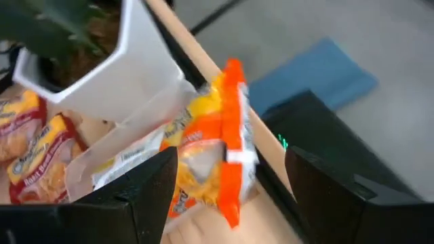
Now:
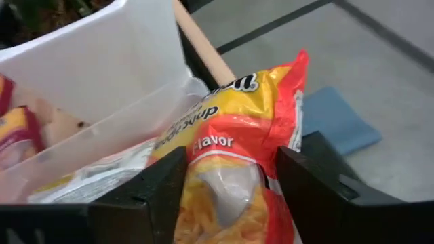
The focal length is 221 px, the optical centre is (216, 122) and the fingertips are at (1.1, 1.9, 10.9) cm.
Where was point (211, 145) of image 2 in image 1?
[189, 140]
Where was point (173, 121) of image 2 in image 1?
[175, 114]
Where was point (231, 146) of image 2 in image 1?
[201, 137]
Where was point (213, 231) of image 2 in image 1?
[196, 186]
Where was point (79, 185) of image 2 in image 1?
[121, 165]
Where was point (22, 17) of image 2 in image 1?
[59, 65]
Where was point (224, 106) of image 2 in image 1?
[196, 110]
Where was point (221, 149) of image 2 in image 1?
[195, 141]
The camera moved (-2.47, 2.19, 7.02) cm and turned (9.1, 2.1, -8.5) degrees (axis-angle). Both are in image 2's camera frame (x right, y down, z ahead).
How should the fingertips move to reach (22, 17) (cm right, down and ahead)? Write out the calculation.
Same point in image 1: (59, 65)
Lens distortion: small
With the camera's turn undone = (59, 65) rotated by (-9.1, -2.1, 8.5) degrees = (60, 77)
Shift in y = 77 - 17 = 60 px
Pixels from centre = 77 - 122 = -45 px
Depth = (focal length * move down - pixels from centre * move ahead) / shift = (221 * 2.19 - (-45) * 7.02) / 60 = (483.99 - (-315.9)) / 60 = 799.89 / 60 = 13.3 cm
Right of the camera = (x - centre x) * depth / focal length = (22 - 216) * 13.3 / 221 = -11.7 cm
Down from the camera = (y - centre y) * depth / focal length = (17 - 122) * 13.3 / 221 = -6.3 cm
From the fingertips = (right, down, depth) - fingertips = (-11.7, -6.3, 13.3) - (1.1, 1.9, 10.9) = (-12.8, -8.2, 2.4) cm
Between the fingers? no
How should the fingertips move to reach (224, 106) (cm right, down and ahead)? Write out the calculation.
Same point in image 1: (196, 110)
Lens distortion: small
With the camera's turn undone = (196, 110) rotated by (-9.1, -2.1, 8.5) degrees = (187, 142)
Shift in x = 187 - 224 = -37 px
Pixels from centre = 187 - 216 = -29 px
Depth = (focal length * move right - pixels from centre * move ahead) / shift = (221 * (-2.47) - (-29) * 7.02) / (-37) = (-545.87 - (-203.58)) / (-37) = -342.29 / (-37) = 9.3 cm
Right of the camera = (x - centre x) * depth / focal length = (224 - 216) * 9.3 / 221 = 0.3 cm
Down from the camera = (y - centre y) * depth / focal length = (106 - 122) * 9.3 / 221 = -0.7 cm
From the fingertips = (right, down, depth) - fingertips = (0.3, -0.7, 9.3) - (1.1, 1.9, 10.9) = (-0.8, -2.6, -1.6) cm
Between the fingers? no
